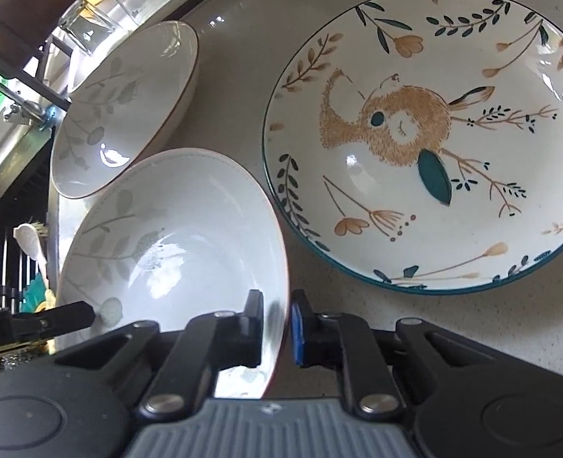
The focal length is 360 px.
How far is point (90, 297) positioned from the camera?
0.680 feet

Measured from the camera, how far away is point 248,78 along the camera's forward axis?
273 mm

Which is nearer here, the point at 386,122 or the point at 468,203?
the point at 468,203

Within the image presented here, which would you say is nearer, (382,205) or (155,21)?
(382,205)

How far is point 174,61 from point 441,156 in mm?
255

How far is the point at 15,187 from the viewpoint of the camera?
18.09 inches

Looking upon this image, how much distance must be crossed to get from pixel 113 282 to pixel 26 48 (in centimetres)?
37.7

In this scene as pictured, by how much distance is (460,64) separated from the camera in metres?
0.178

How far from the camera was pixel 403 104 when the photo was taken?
0.625 feet

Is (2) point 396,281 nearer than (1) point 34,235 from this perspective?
Yes

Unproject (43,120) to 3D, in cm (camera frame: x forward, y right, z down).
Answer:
(44.3, -35.5, -15.7)

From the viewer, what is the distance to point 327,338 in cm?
9.4

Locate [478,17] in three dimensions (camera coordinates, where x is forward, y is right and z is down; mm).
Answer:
(159, 113, -117)

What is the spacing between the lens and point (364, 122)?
195mm

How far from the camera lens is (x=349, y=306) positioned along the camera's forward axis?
182mm

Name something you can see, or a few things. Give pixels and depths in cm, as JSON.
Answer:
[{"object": "rabbit plate", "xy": [439, 138], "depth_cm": 18.0}]

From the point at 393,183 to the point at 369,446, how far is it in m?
0.154

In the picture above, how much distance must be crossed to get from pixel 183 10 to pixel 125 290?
319 mm
